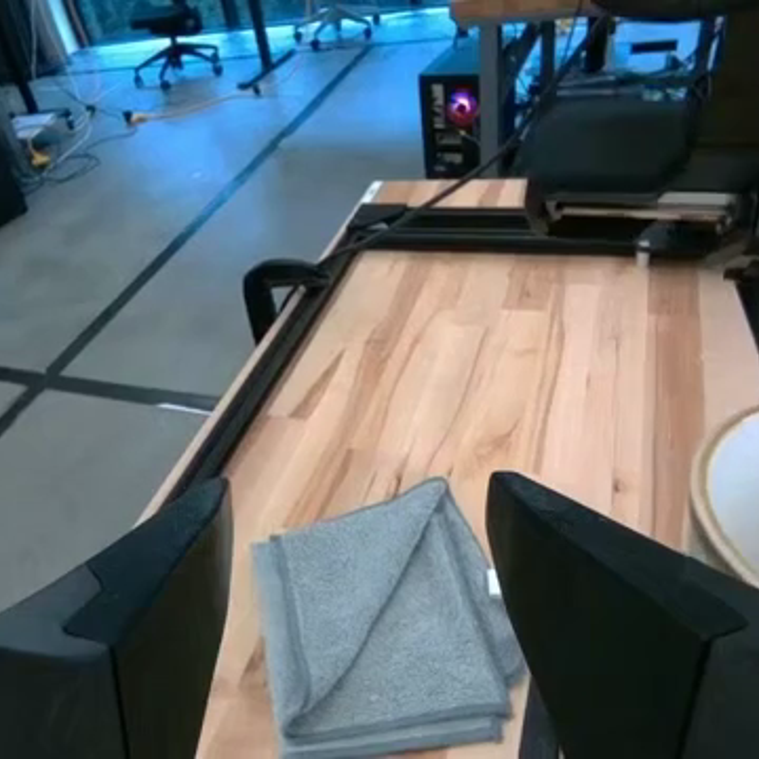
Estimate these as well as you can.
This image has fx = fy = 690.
1. How far above or below the gripper's pointing line does the grey cloth located at [397, 667] sit in the in-hand camera (cm)? No need to be exact. Digits only. Use signs: + is up.
-24
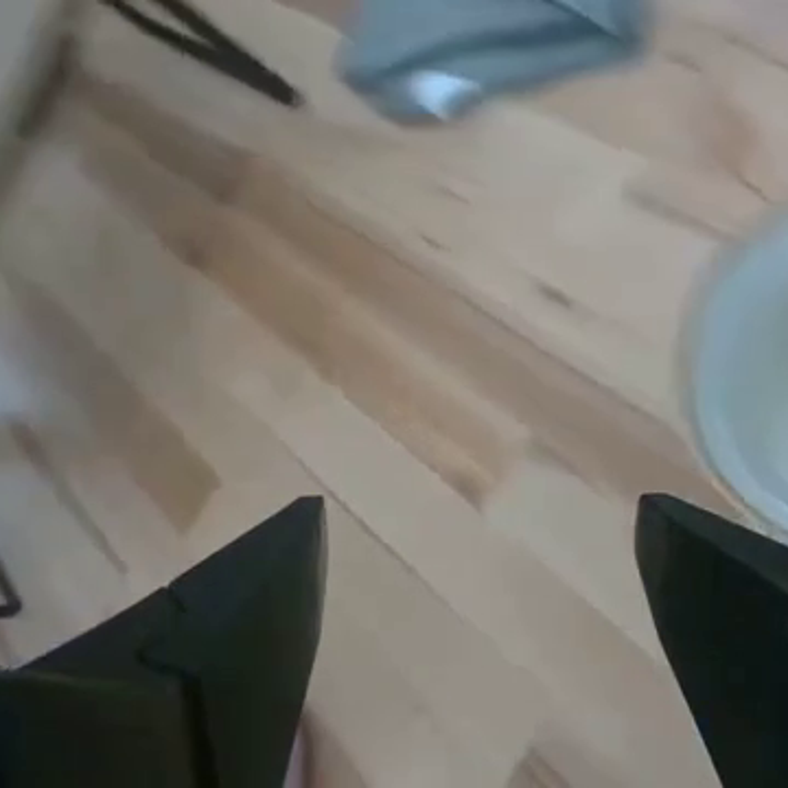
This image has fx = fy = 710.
2. How far above or below the gripper's pointing line does the cloth located at [438, 53] sit in the in-hand camera (cm)? No need to be exact. Digits only. Use signs: + is up.
9
